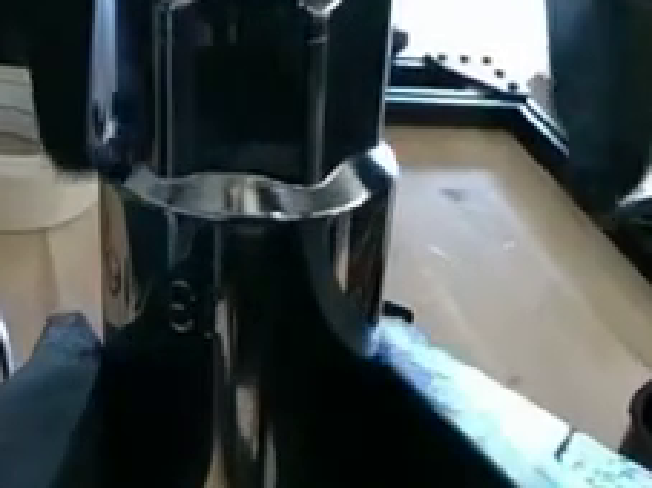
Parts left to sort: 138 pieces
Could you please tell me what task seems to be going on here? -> The gripper seems to be holding or positioning a shiny cylindrical part above a work surface.
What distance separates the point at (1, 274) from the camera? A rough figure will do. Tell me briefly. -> Somewhere near 45 cm.
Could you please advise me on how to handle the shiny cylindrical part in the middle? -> Please grip it firmly and evenly on both sides, as its smooth surface could slip.
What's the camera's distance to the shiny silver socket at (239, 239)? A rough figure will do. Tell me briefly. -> I'd say 8 cm.
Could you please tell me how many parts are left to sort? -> 138 pieces
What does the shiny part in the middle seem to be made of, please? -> Polished metal
